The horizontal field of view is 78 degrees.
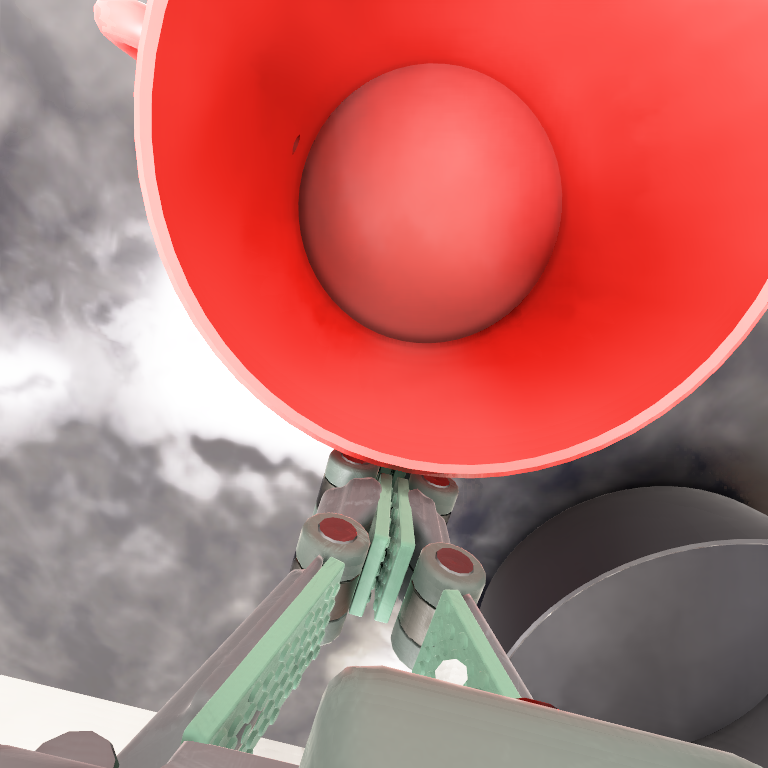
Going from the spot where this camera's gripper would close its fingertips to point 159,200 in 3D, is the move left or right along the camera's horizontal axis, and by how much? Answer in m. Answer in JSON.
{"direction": "left", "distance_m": 0.054}

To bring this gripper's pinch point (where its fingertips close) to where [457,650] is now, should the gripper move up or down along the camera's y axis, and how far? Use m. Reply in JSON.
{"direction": "down", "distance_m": 0.019}

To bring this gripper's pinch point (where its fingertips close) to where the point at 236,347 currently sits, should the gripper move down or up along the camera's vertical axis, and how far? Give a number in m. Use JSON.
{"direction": "up", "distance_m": 0.043}

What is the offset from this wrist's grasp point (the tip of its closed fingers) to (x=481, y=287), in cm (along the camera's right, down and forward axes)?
(5.7, -8.9, 10.9)

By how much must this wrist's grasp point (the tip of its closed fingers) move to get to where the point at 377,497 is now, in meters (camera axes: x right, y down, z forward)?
(-0.002, -0.002, -0.041)

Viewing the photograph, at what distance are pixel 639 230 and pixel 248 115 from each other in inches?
5.89

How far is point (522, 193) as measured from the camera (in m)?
0.263

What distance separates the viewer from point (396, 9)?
188 millimetres

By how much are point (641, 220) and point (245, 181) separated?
0.493 ft

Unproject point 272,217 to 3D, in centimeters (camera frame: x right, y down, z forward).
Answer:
(-5.0, -7.5, 21.4)

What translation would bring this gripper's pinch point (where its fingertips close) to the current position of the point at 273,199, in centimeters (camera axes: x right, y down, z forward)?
(-5.1, -11.7, 4.6)

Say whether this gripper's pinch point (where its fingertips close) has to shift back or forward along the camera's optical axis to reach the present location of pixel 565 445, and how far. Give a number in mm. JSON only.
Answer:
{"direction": "back", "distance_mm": 39}

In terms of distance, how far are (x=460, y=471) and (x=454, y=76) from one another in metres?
0.220

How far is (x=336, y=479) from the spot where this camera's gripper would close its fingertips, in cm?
3.2

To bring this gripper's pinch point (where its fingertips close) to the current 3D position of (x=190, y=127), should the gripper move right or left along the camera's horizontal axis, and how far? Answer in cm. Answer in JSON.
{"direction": "left", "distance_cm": 5.3}

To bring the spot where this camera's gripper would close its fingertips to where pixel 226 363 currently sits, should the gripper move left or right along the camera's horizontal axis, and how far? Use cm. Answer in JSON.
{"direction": "left", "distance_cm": 4.1}

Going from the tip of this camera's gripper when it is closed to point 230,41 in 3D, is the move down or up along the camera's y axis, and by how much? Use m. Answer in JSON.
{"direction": "up", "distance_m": 0.129}

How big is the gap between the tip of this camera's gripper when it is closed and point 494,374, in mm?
70

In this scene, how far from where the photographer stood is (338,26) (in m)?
0.180

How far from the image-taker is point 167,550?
1.113 feet
